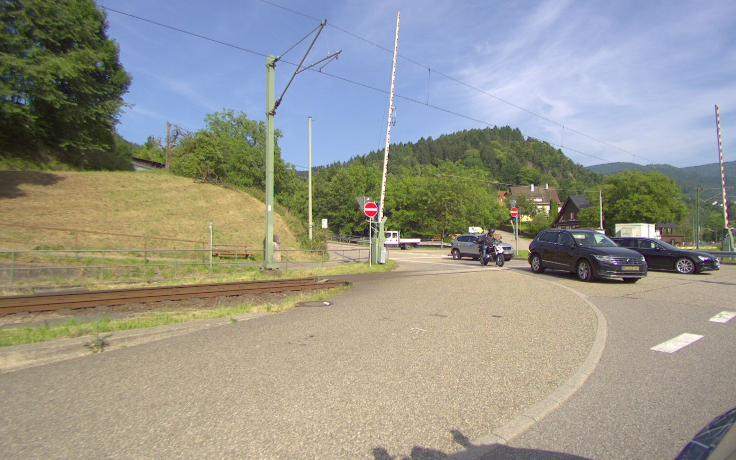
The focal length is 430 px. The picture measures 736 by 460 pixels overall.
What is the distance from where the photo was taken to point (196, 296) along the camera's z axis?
373 inches

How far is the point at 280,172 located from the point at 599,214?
50.6 meters

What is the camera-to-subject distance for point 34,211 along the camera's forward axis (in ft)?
58.4

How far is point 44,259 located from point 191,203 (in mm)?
14213

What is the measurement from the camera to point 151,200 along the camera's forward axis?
24.8 m

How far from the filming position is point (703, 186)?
50.5 meters

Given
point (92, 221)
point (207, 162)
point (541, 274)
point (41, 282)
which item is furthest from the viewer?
point (207, 162)

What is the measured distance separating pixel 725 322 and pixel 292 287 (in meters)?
8.81

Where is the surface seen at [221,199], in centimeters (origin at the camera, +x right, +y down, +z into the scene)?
(-1049, -211, 3046)

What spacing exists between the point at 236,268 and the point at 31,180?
1420 centimetres

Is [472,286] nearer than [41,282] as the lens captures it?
Yes

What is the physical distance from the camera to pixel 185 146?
3976 centimetres

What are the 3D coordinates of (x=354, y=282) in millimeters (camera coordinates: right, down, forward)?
(-379, 1388, 11679)

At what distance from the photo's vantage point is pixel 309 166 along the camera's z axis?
26.8 m

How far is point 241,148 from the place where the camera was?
1943 inches

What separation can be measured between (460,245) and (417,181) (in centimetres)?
3132

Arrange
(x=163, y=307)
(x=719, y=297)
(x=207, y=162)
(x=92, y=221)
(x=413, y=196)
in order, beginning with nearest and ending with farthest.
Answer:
(x=163, y=307)
(x=719, y=297)
(x=92, y=221)
(x=207, y=162)
(x=413, y=196)

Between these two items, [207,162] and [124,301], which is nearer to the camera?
[124,301]

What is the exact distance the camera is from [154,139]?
129ft

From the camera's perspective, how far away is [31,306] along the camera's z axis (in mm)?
7627

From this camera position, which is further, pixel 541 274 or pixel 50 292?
pixel 541 274

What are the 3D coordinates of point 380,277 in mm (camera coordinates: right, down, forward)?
(376, 1393, 13001)

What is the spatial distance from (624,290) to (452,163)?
49856 mm
